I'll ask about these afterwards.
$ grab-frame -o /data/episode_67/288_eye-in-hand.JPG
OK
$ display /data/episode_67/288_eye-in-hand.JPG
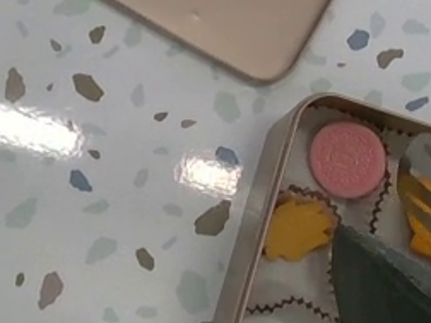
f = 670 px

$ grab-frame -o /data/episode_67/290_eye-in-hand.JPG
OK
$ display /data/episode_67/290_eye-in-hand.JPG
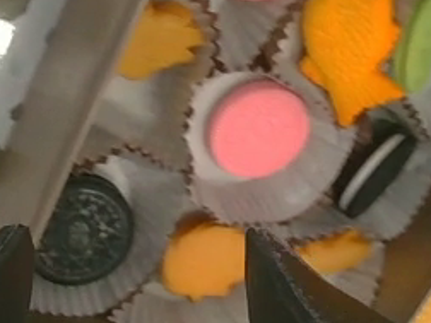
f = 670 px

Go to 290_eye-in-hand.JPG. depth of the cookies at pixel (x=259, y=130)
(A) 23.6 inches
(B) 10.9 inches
B
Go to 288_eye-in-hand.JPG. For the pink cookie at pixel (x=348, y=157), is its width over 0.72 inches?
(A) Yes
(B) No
A
